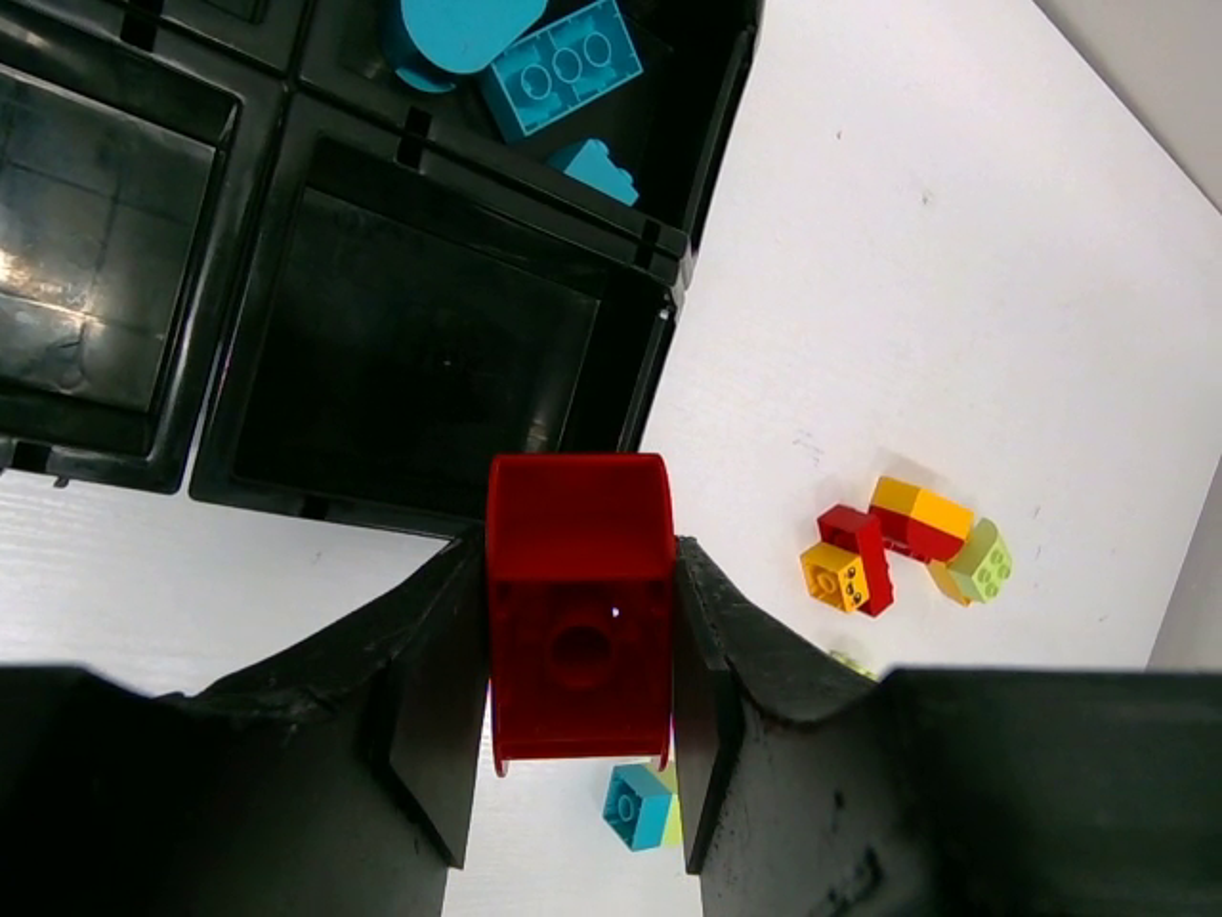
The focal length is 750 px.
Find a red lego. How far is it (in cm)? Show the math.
Position in the image: (579, 524)
Opposite edges: (581, 455), (581, 755)
Span in the image = 755 - 455 = 300 px
True span ~ 5.6 cm
Depth = focal length * true span / span in the image = 750 * 5.6 / 300 = 14.0 cm
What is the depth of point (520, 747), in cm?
13.6
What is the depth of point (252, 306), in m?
0.209
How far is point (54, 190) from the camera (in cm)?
24.2
